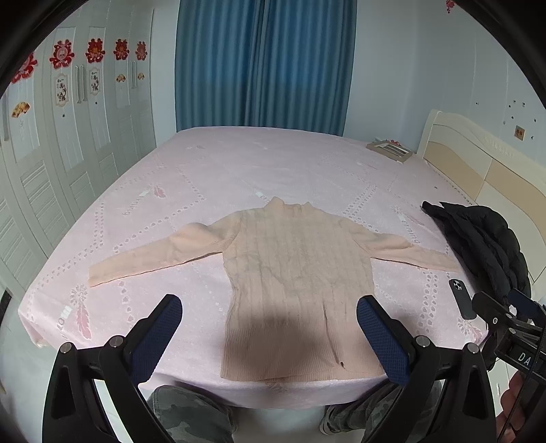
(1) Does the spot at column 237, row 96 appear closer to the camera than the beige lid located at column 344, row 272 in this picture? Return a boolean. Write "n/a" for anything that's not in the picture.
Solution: n/a
(2) what depth is the spot at column 192, row 339 at
In millimeters, please. Leave out the unit.
Solution: 328
(3) How much farther from the viewer is the spot at column 428, row 108 than the spot at column 210, row 169? In millimeters, please. Leave out the unit.
Solution: 533
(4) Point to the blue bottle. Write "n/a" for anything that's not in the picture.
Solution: n/a
